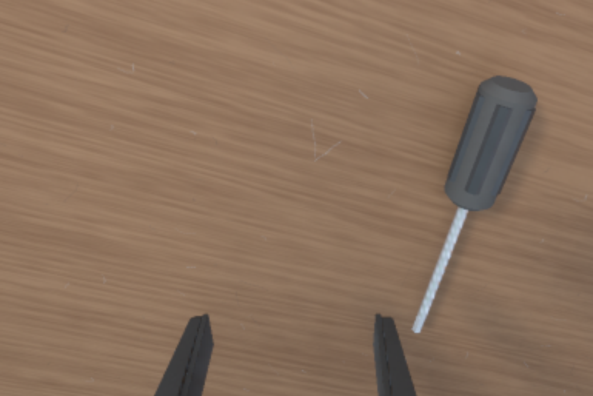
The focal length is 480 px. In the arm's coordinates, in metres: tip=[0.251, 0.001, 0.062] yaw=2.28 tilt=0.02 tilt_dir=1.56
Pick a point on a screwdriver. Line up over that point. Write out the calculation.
Screwdriver: at (482, 161)
Going straight down, the gripper lands at: (300, 176)
Offset right in the picture: about 0.067 m
Offset up in the picture: about 0.021 m
Picture right, in the arm's axes = (cos(yaw), sin(yaw)) = (cos(2.28), sin(2.28)) = (-0.651, 0.759)
Picture up, in the arm's axes = (-sin(yaw), cos(yaw)) = (-0.759, -0.651)
Move = offset right * picture right + offset up * picture up = 0.067 * (-0.651, 0.759) + 0.021 * (-0.759, -0.651) = (-0.060, 0.037) m
New position = tip + move = (0.251, 0.001) + (-0.060, 0.037) = (0.191, 0.038) m
Distance to move = sqrt((-0.060)^2 + 0.037^2) = 0.070 m
Lined up to begin with (within 0.02 m)? 0.070 >= 0.02, so no
